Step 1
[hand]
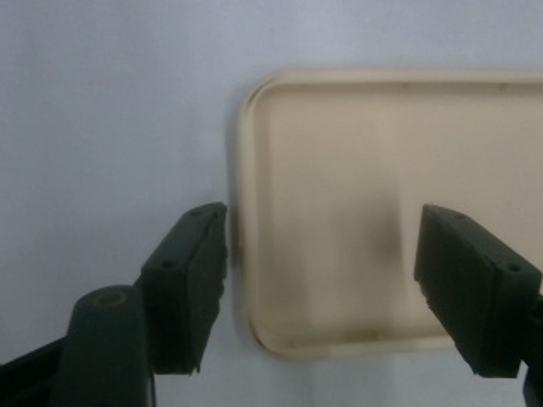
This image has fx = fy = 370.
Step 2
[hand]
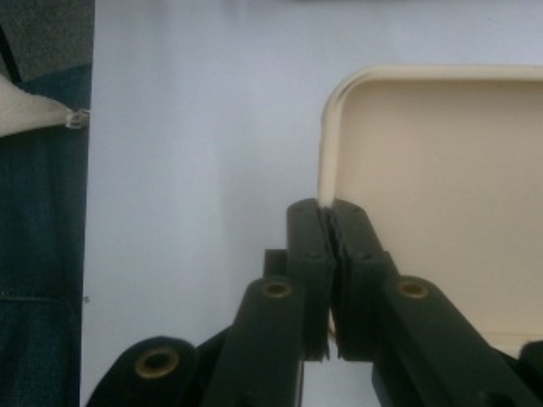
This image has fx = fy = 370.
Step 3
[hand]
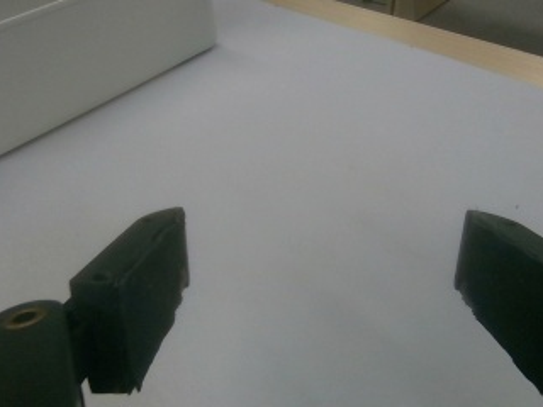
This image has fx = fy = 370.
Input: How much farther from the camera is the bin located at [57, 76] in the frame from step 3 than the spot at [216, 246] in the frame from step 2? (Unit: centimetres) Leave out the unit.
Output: 12.2
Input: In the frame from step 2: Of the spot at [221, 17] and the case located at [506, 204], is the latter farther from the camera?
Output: no
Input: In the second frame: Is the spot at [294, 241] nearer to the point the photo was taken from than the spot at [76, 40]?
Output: yes
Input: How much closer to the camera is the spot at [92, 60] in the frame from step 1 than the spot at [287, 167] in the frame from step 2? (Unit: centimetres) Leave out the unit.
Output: 10.7
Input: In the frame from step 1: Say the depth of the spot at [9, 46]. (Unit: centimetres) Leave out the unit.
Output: 10.5
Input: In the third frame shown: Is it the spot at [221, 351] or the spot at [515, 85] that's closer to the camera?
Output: spot at [221, 351]
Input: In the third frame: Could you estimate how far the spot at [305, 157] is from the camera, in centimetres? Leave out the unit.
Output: 28.8
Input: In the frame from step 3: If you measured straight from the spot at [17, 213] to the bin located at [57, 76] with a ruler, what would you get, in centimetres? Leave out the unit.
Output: 12.1
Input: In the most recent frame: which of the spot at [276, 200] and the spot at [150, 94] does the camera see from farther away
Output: spot at [150, 94]
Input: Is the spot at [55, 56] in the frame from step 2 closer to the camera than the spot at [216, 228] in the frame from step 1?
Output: no
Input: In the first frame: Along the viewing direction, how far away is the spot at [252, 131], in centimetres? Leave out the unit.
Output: 11.1
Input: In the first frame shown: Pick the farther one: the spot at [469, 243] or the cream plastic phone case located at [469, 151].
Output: cream plastic phone case located at [469, 151]
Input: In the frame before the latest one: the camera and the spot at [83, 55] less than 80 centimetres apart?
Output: no
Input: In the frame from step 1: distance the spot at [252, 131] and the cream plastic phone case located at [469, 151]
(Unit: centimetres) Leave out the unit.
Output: 7.0
